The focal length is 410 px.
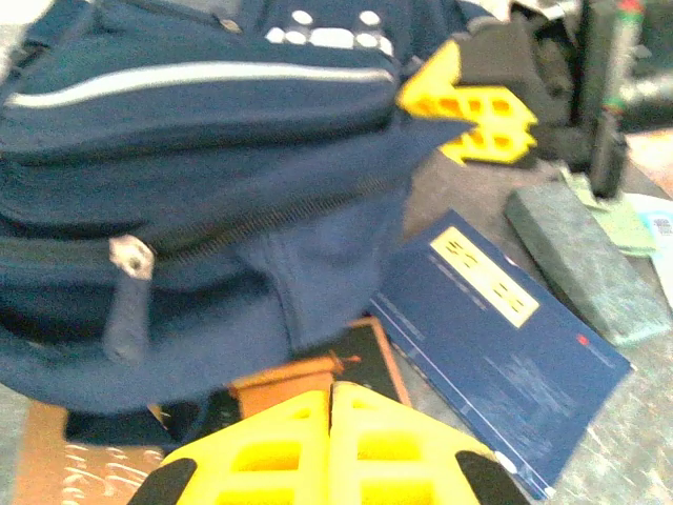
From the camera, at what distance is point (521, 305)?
0.33 meters

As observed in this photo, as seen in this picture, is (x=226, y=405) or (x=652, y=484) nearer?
(x=226, y=405)

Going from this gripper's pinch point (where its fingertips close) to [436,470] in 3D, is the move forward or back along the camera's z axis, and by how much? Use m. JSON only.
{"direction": "back", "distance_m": 0.035}

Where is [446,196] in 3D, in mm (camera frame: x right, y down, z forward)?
(113, -56, 405)

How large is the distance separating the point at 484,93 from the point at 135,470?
247mm

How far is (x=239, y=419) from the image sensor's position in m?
0.23

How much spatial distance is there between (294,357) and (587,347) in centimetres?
22.6

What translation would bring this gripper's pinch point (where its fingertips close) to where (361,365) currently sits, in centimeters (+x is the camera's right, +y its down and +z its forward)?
(1.8, 3.8, 17.5)

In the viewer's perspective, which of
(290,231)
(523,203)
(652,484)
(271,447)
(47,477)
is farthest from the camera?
(523,203)

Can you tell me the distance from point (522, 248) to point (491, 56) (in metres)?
0.24

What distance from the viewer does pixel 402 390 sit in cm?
26.4

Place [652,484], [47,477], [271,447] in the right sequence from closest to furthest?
1. [271,447]
2. [47,477]
3. [652,484]

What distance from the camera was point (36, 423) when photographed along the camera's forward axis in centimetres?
21.0

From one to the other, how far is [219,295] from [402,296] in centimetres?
18.0

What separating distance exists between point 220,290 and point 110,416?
11.8cm

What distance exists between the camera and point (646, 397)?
12.78 inches

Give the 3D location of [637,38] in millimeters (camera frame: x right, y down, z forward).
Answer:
(119, -84, 160)

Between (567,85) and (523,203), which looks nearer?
(567,85)

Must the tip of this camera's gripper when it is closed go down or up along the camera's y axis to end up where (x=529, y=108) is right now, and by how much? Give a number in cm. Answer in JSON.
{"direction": "up", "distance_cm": 9.8}

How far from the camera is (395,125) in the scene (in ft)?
0.64

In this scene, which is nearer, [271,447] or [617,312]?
[271,447]

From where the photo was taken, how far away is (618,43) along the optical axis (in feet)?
0.49

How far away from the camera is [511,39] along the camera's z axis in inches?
7.42

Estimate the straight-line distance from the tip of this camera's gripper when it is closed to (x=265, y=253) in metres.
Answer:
0.07

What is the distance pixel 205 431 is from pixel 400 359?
0.14 m

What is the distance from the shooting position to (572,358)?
12.22 inches

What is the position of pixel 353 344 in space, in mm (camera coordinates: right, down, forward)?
(15, 61, 277)
